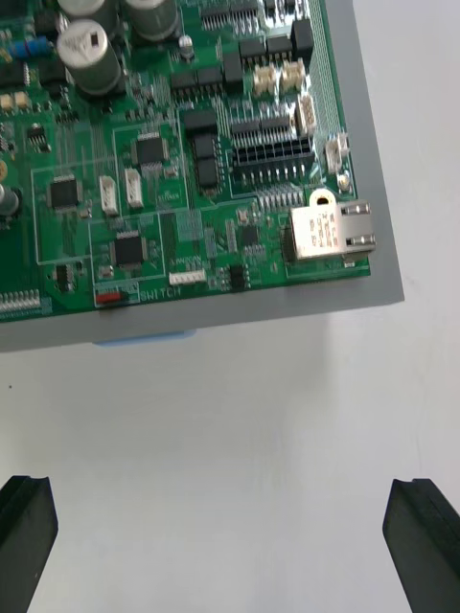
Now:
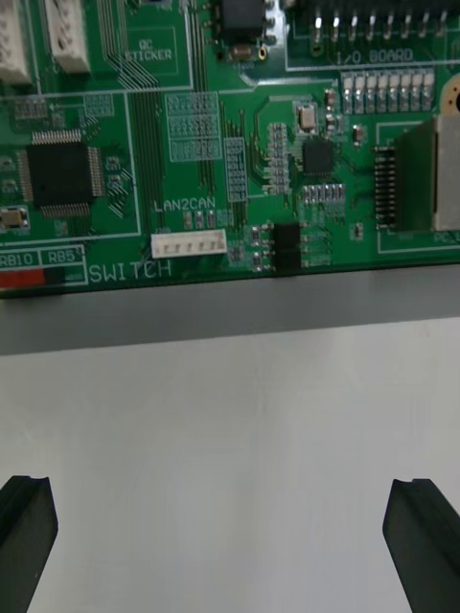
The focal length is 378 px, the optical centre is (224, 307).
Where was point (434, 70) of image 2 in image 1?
[303, 189]
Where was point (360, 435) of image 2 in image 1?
[372, 473]
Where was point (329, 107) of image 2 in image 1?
[253, 210]
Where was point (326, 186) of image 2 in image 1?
[255, 246]
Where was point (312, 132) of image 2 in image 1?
[246, 222]
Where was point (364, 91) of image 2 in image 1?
[270, 202]
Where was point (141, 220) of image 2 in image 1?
[165, 269]
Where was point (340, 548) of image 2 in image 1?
[370, 597]
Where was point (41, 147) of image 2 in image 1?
[120, 239]
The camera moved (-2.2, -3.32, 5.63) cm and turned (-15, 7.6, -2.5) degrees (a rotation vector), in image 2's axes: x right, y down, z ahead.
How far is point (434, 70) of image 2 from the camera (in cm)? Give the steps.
Match in image 1: (303, 189)
Lens distortion: small
Corrected for the turn = (303, 189) rotated by (15, -7.6, 2.5) degrees = (266, 75)
Parallax in x = 266 − 434 = -168 px
Pixels from centre = 266 − 224 = 42 px
Depth = (focal length × move right − pixels from centre × move ahead) ÷ parallax = (378 × (-2.2) − 42 × 5.63) ÷ (-168) = (-831.6 − 236.46) ÷ (-168) = -1068.06 ÷ (-168) = 6.4 cm
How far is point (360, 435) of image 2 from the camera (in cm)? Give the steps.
Match in image 1: (372, 473)
Lens distortion: small
Corrected for the turn = (372, 473) rotated by (15, -7.6, 2.5) degrees = (304, 365)
Parallax in y = 365 − 435 = -70 px
Pixels from centre = 365 − 307 = 58 px
Depth = (focal length × move down − pixels from centre × move ahead) ÷ parallax = (378 × (-3.32) − 58 × 5.63) ÷ (-70) = (-1254.96 − 326.54) ÷ (-70) = -1581.5 ÷ (-70) = 22.6 cm
